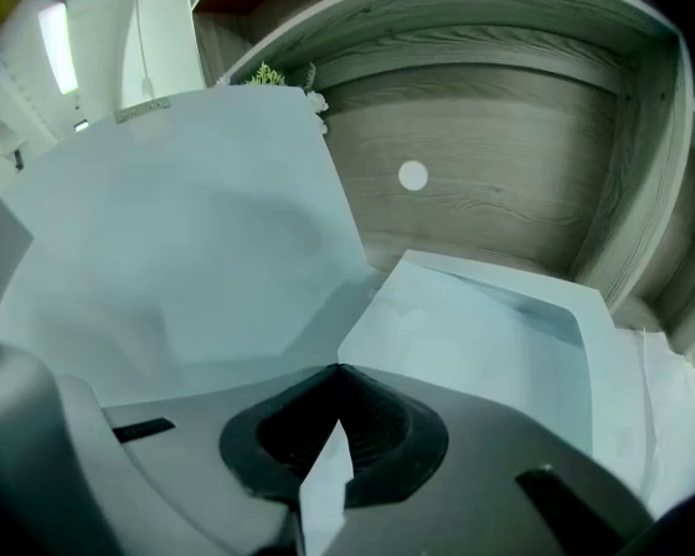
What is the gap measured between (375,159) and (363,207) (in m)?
0.10

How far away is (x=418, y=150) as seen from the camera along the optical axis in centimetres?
24.3

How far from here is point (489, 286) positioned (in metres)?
0.17

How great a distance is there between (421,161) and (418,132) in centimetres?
4.6

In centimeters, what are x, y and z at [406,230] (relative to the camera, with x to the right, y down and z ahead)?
(11.2, -9.0, 34.0)

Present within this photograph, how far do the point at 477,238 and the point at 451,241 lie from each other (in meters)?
0.04

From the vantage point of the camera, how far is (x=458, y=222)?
0.28 m

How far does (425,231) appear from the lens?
0.32 meters

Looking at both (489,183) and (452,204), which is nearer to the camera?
(489,183)

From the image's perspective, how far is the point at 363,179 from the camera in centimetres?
32.2

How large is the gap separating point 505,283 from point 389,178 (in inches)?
9.56

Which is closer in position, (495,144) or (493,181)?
(495,144)

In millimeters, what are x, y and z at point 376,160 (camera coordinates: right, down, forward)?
(51, -201, 288)

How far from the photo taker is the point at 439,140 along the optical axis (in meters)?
0.22

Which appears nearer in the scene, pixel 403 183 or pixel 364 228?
pixel 403 183

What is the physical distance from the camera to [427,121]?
20.8 centimetres

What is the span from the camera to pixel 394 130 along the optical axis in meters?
0.24

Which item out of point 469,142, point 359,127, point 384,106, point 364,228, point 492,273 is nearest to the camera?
point 492,273

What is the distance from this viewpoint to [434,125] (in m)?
0.21

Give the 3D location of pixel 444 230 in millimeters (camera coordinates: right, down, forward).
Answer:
(170, -83, 300)

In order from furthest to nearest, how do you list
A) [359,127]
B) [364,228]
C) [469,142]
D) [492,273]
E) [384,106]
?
[364,228] → [359,127] → [384,106] → [469,142] → [492,273]

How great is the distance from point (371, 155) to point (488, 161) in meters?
0.18

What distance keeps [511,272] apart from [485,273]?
29 mm
